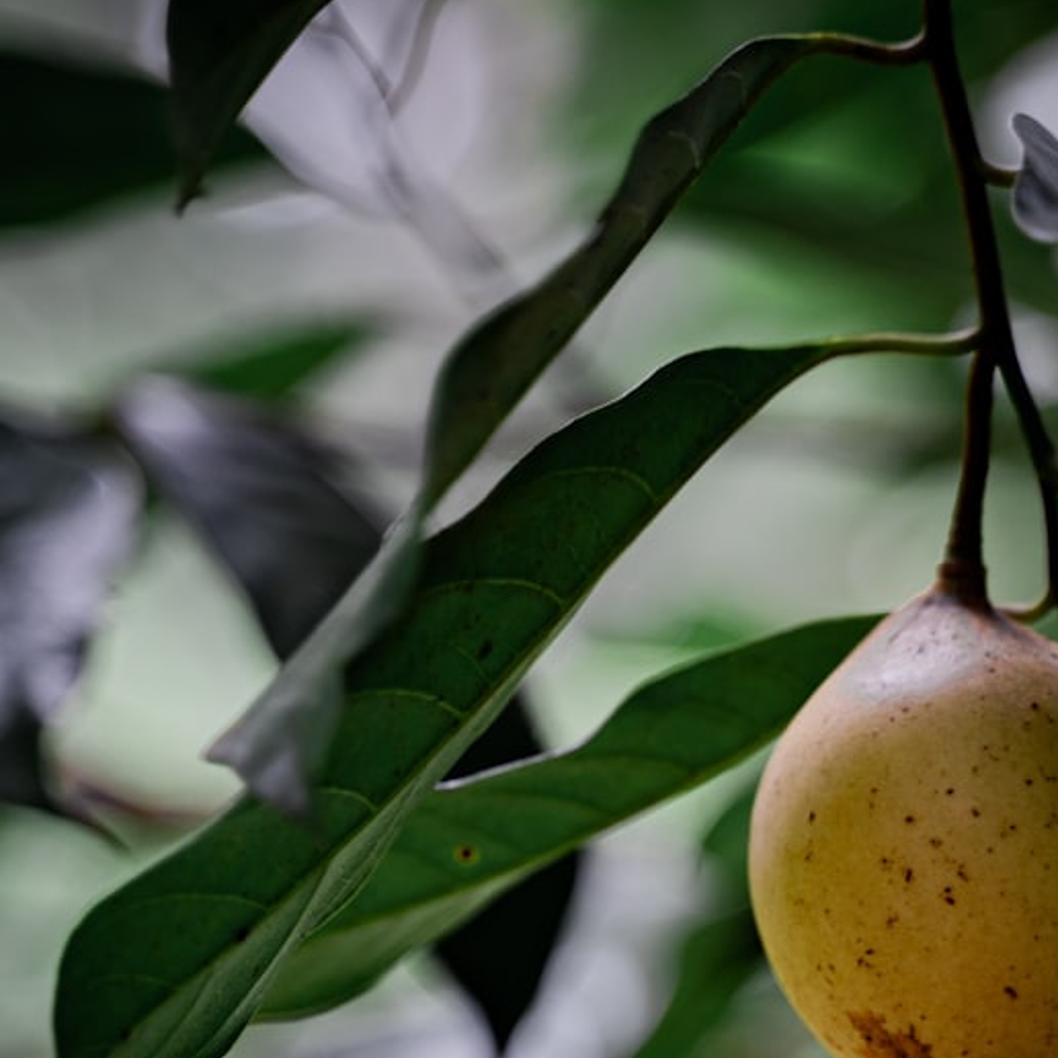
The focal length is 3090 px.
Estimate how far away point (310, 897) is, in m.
0.346
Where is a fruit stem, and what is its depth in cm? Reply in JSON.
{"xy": [972, 489], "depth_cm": 37.4}
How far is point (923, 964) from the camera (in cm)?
34.9
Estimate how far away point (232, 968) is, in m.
0.347
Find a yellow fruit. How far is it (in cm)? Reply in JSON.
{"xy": [979, 864], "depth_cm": 34.6}
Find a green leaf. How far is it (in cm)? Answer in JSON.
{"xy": [384, 739], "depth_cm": 34.7}
